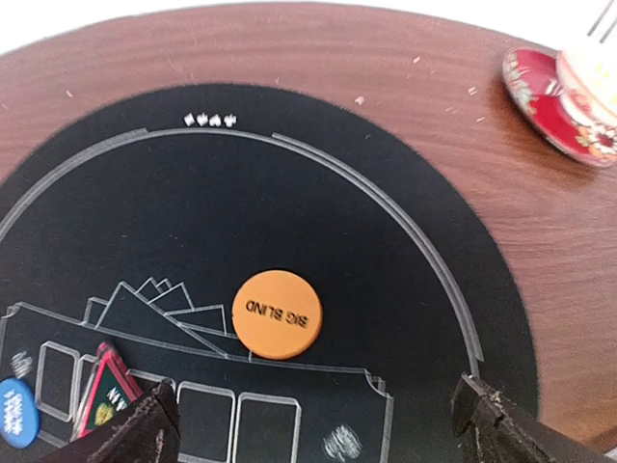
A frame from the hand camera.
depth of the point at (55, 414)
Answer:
142 mm
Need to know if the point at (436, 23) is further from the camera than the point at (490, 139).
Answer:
yes
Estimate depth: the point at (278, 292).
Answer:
180 mm
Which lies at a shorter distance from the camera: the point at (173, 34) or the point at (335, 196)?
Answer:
the point at (335, 196)
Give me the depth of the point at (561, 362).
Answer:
171 mm
